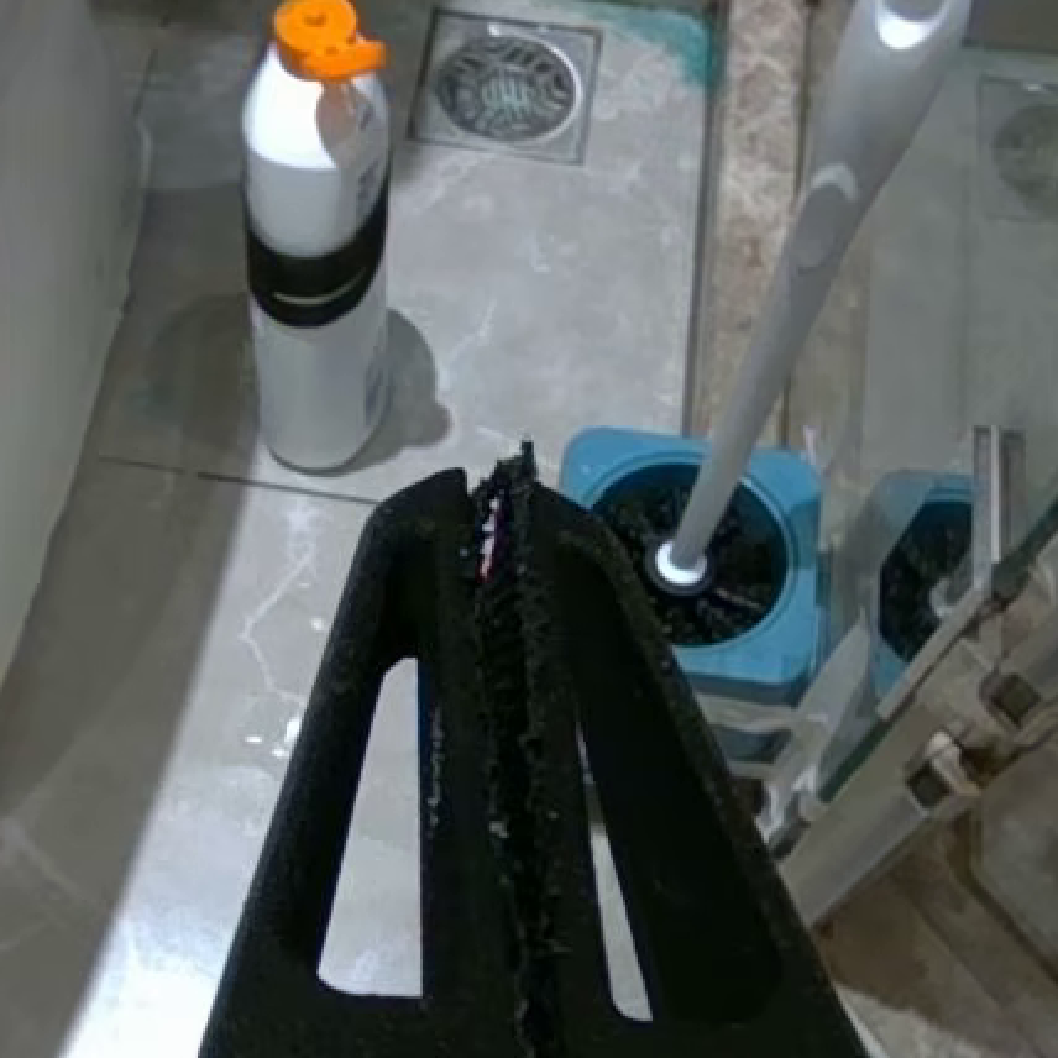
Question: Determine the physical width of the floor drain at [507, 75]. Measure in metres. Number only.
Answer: 0.090

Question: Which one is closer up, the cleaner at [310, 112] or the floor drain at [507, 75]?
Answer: cleaner

